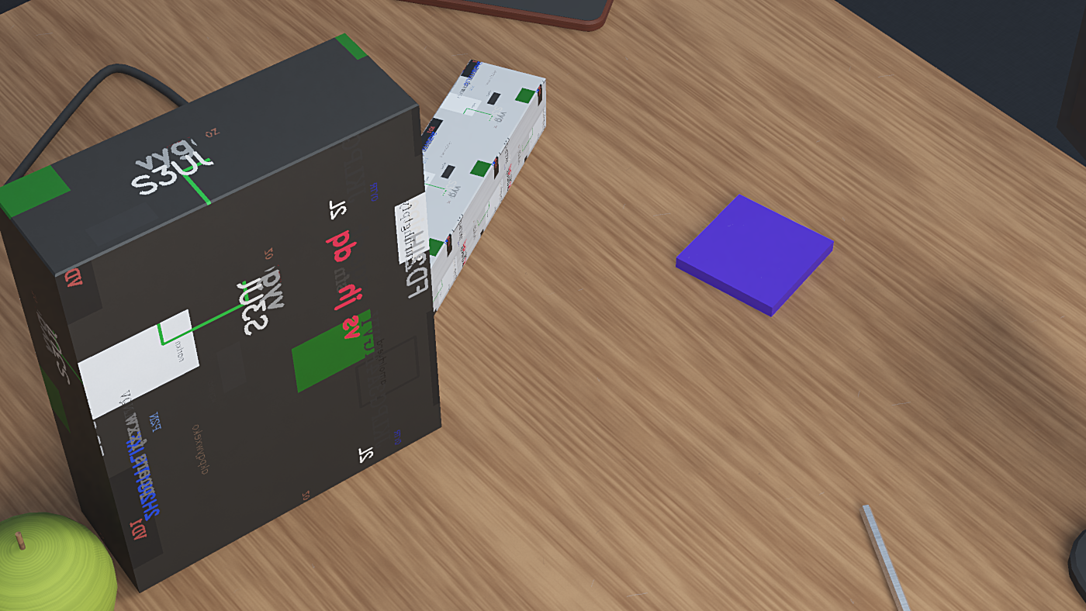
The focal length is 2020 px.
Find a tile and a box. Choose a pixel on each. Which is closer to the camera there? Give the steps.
Tile: at (755, 254), depth: about 106.9 cm
Box: at (232, 304), depth: about 84.9 cm
Compare the depths: 84.9 < 106.9
Closer: box
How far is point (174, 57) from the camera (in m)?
1.19
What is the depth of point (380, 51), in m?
1.20
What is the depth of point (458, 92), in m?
1.11
